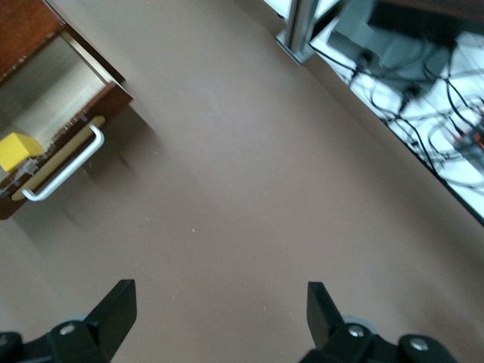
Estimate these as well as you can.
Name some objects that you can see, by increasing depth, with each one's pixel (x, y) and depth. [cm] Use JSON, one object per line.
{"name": "brown wooden drawer", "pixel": [26, 26], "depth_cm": 47.1}
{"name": "yellow block", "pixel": [15, 147], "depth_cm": 47.6}
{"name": "brown wooden drawer", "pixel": [50, 100], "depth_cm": 53.2}

